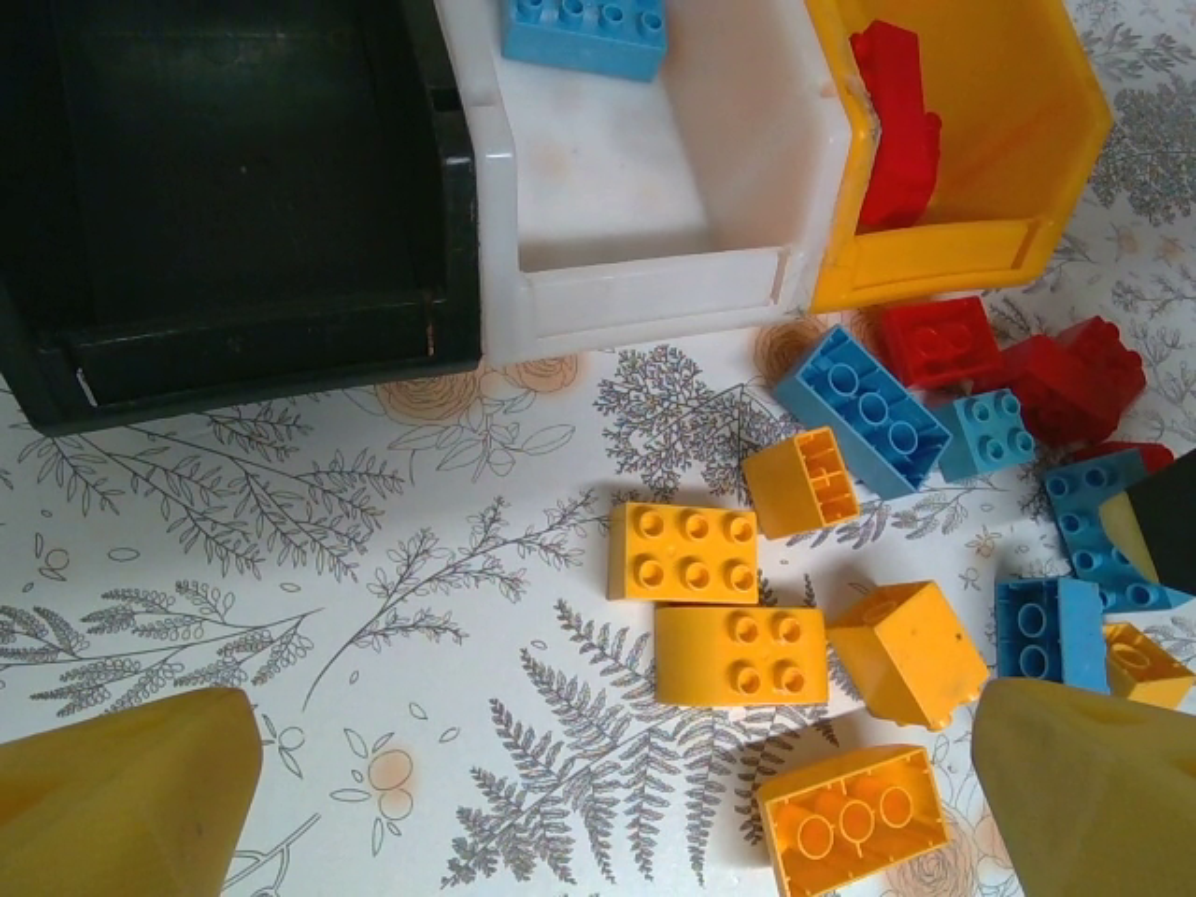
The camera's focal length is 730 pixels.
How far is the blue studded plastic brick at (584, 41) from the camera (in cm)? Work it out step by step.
Real size ≈ 6.6 cm
Edges: (501, 41), (666, 41)
Apparent size = 666 - 501 = 165 px
Distance from the camera = focal length * real size / apparent size = 730 * 6.6 / 165 = 29.2 cm
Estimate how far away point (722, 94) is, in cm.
27.2
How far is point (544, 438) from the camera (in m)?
0.258
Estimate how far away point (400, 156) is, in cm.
23.5
